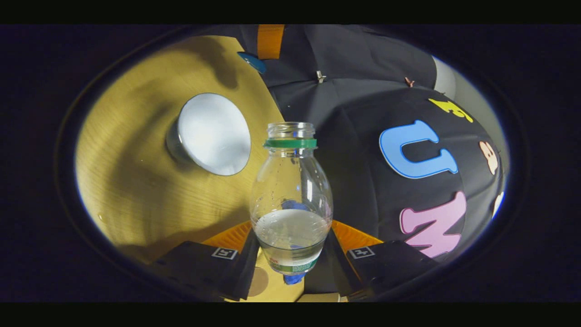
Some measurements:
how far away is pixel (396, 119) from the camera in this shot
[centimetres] 51.7 cm
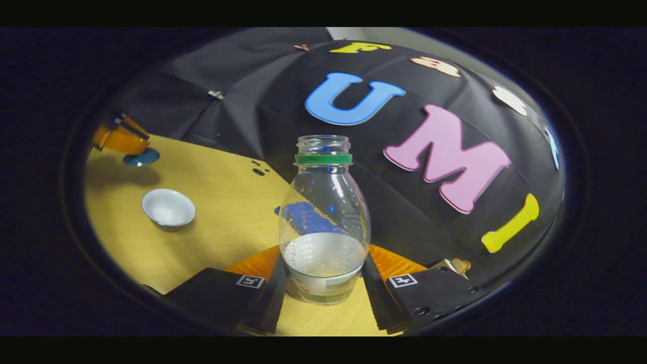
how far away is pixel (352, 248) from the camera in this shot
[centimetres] 9.8 cm
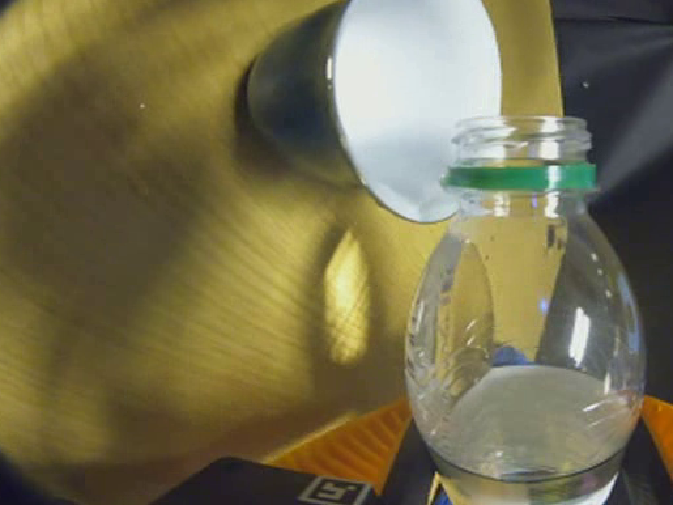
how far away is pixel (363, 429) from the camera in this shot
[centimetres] 11.7 cm
